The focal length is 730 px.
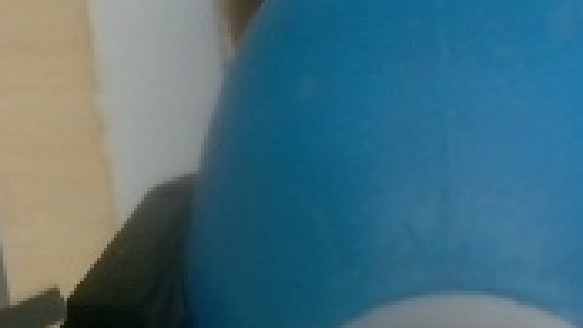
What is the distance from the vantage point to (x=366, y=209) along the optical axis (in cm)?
7.2

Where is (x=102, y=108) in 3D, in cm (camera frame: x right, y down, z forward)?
(-10.5, -3.1, 41.7)

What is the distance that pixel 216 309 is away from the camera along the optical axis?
78 mm

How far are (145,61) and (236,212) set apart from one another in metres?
0.34

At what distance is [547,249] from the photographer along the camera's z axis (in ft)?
0.23

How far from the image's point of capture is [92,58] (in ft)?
1.39

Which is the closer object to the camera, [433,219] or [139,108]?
[433,219]

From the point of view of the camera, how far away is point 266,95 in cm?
8.2

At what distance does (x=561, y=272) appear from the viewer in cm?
6.8

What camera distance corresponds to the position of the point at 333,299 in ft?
0.23

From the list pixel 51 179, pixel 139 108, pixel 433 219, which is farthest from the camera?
pixel 51 179

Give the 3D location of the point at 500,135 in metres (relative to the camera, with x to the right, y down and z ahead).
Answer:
(0.021, -0.003, 0.073)

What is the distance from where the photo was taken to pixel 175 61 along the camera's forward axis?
40.3 centimetres

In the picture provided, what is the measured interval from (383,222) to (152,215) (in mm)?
34

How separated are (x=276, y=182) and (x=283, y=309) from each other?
0.044 feet

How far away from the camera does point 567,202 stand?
0.07m

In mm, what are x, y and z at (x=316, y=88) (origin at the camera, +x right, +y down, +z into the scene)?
(3, -8, 79)

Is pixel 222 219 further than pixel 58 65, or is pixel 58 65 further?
pixel 58 65

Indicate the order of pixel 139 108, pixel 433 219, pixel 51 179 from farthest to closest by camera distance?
pixel 51 179 > pixel 139 108 > pixel 433 219
